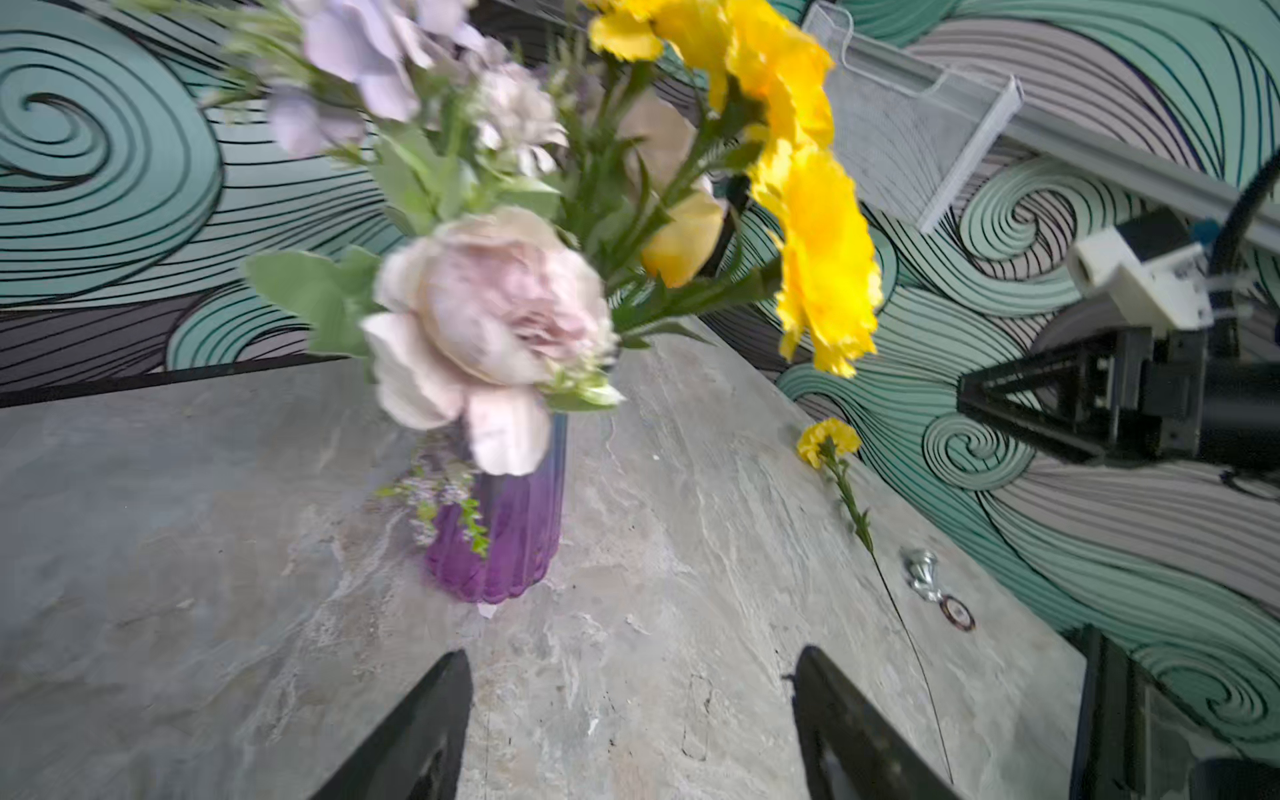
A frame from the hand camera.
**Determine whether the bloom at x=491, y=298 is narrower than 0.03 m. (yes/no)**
No.

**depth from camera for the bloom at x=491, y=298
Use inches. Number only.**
4.3

